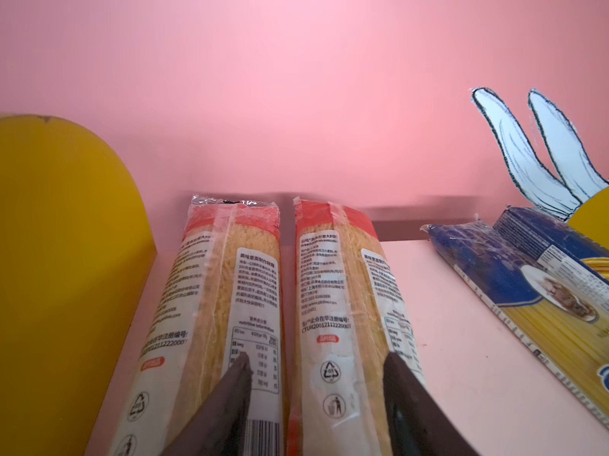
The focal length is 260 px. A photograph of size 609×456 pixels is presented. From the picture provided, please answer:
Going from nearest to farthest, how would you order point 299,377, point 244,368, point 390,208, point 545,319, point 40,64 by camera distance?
point 244,368
point 299,377
point 545,319
point 40,64
point 390,208

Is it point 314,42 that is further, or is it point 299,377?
point 314,42

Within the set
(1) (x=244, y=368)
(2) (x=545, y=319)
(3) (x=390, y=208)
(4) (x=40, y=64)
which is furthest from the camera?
(3) (x=390, y=208)

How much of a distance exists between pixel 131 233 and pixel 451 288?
270 mm

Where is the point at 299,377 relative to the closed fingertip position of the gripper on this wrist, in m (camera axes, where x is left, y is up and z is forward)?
(0.007, -0.027, 0.043)

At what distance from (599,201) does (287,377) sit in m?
0.395

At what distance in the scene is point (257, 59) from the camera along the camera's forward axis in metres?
0.253

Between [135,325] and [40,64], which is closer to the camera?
[135,325]

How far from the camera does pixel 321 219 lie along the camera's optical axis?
0.774 feet

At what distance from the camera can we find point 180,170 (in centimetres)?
29.9

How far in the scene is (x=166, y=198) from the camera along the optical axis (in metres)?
0.314

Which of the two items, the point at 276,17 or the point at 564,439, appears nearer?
the point at 564,439

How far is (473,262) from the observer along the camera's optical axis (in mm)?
225

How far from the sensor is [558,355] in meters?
0.173

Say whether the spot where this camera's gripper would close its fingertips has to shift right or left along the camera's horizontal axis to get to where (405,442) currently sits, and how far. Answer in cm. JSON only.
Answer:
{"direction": "right", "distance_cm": 2.6}

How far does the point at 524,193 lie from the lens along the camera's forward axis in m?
0.445

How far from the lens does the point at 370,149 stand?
1.102 feet

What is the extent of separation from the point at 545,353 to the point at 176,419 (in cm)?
23.7

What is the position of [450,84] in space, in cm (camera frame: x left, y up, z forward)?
(-18.5, 17.0, 31.0)

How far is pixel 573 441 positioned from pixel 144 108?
0.407 m

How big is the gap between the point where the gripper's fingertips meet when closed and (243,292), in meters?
0.083

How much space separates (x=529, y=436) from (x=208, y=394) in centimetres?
18.6

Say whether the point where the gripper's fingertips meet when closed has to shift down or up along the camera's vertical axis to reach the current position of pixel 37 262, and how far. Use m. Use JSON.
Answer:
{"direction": "up", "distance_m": 0.035}

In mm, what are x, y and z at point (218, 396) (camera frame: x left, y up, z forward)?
(24, -44, 75)

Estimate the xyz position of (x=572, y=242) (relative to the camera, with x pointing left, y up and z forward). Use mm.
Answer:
(-264, -13, 239)

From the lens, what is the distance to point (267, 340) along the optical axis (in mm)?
151

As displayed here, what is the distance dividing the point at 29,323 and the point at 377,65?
1.080 feet
